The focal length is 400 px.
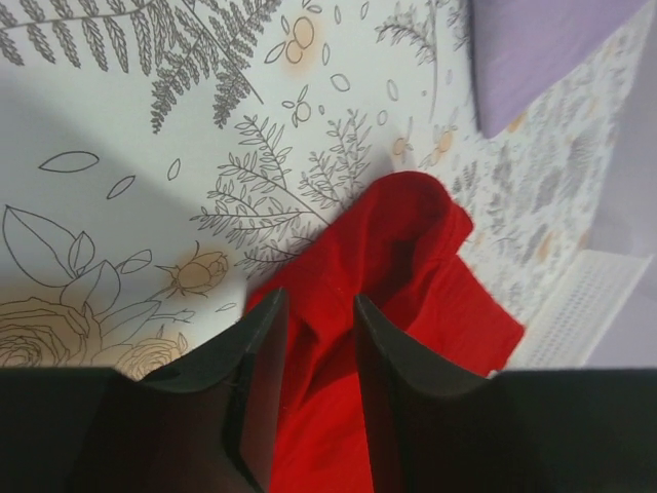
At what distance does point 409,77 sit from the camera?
0.552 ft

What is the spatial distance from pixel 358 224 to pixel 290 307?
0.153 feet

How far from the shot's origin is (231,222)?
13.7cm

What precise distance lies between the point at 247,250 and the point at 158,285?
34 millimetres

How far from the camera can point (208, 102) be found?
0.365ft

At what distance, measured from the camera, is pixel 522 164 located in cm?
31.7

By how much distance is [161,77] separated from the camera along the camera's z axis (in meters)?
0.10

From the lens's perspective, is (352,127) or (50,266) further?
(352,127)

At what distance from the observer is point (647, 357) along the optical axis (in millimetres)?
860

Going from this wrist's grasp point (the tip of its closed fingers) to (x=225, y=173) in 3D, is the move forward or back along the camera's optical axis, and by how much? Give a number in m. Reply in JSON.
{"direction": "back", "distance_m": 0.023}

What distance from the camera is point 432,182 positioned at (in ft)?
0.59

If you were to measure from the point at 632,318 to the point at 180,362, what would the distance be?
3.627ft

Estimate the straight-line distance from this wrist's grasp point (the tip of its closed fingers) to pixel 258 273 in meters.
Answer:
0.03

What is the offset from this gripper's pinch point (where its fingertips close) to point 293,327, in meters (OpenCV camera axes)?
(-0.010, 0.013, 0.015)

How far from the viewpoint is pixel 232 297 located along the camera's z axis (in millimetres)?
154

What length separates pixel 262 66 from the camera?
118 mm

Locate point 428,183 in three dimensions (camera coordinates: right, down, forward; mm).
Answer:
(49, -30, 181)

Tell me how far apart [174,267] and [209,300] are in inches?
0.90

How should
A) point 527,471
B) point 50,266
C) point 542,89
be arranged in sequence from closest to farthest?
point 527,471
point 50,266
point 542,89

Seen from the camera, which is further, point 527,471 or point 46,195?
point 46,195

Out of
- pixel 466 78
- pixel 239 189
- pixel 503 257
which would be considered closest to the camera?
pixel 239 189

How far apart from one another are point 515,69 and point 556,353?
0.72 m

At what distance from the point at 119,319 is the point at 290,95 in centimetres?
8.9

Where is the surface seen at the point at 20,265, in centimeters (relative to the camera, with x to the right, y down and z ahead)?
(-7.3, 0.4, 9.7)

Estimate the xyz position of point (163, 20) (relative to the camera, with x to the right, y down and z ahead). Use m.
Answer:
(-0.037, -0.054, 0.094)

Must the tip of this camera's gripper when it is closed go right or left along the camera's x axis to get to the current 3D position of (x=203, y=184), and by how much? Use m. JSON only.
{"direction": "left", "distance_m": 0.034}

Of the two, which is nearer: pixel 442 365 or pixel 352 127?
pixel 442 365
